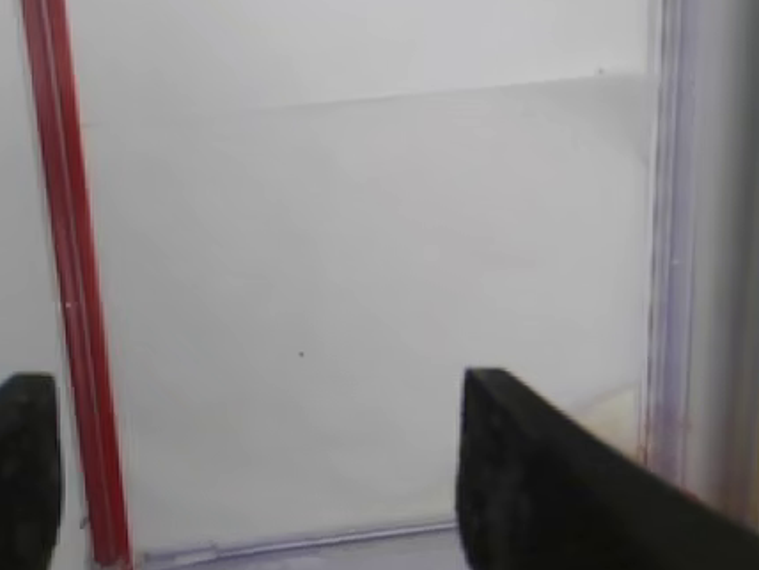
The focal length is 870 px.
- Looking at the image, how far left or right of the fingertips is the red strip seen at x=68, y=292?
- left 0.051 m
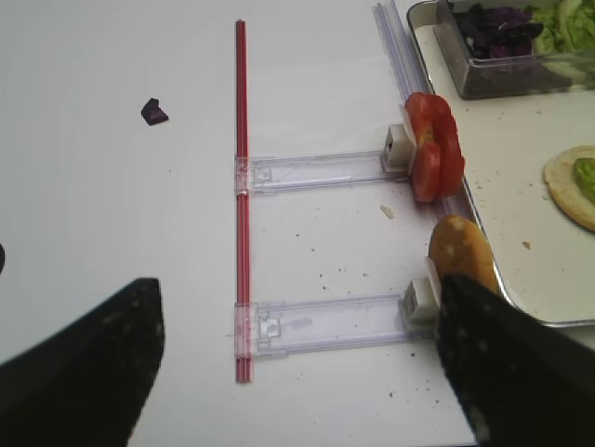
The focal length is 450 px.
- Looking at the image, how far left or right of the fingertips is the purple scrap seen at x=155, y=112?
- left 0.141 m
